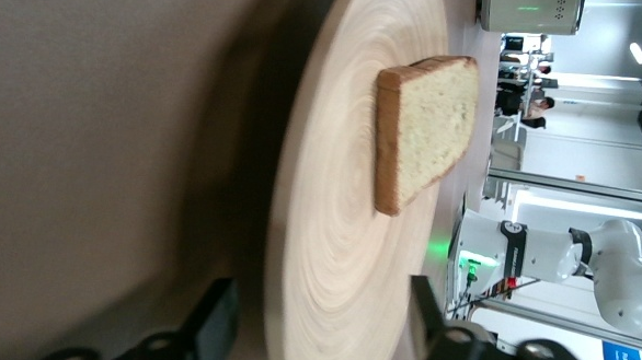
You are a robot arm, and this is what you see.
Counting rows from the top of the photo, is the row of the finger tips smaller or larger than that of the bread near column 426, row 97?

larger

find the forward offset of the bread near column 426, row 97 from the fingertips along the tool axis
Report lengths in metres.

approximately 0.162 metres

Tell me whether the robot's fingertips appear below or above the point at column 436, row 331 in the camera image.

above

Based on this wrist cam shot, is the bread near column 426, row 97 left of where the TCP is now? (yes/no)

no

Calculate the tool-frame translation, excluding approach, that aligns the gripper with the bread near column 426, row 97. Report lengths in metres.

0.067 metres to the right and 0.076 metres up

